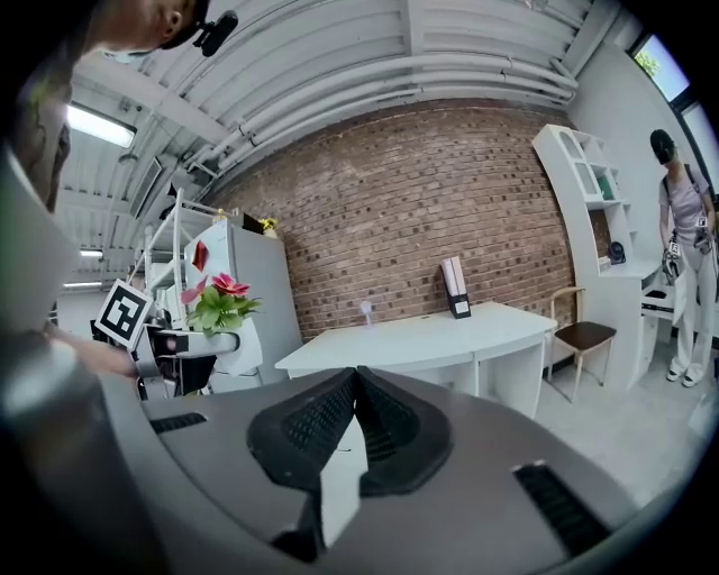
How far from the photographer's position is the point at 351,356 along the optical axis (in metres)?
0.700

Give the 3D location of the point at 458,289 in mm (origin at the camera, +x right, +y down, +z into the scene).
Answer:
(520, 23, 829)

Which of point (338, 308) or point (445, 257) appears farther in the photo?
point (338, 308)

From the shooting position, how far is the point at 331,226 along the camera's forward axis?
1255 mm

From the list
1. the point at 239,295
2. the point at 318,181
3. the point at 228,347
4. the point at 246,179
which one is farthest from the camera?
the point at 246,179

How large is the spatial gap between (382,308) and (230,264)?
0.973 m

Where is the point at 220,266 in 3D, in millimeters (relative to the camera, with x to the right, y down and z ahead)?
(-749, -97, 756)

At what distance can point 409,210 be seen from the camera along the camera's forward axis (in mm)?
1120

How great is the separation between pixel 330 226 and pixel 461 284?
3.235 feet

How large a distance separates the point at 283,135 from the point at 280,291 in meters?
1.417

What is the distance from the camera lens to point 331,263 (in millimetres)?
1263

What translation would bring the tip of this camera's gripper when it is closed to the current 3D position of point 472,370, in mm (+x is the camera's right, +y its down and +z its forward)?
(442, 280, 446)

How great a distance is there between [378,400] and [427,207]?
1.267m

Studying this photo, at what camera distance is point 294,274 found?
4.396 feet

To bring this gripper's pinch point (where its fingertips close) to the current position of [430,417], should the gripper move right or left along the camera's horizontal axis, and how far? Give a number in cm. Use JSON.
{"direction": "right", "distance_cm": 3.3}

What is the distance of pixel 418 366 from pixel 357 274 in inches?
31.16

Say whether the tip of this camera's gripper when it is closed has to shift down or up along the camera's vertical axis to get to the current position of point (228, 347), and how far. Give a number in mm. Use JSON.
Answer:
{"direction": "down", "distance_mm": 28}

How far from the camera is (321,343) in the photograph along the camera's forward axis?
972mm

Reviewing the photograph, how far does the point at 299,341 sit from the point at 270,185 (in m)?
1.468

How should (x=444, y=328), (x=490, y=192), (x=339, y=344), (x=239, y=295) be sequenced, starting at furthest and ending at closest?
(x=490, y=192)
(x=339, y=344)
(x=444, y=328)
(x=239, y=295)

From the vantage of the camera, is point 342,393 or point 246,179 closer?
point 342,393

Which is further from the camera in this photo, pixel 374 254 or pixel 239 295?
pixel 374 254

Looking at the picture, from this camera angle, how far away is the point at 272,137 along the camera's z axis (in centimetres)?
116.7

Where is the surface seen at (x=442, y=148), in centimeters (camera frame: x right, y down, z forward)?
(63.1, -106.0, 103.8)

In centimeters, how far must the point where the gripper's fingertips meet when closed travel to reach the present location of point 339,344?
84.0

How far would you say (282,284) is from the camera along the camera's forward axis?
118.2 centimetres

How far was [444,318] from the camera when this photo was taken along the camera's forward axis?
3.068ft
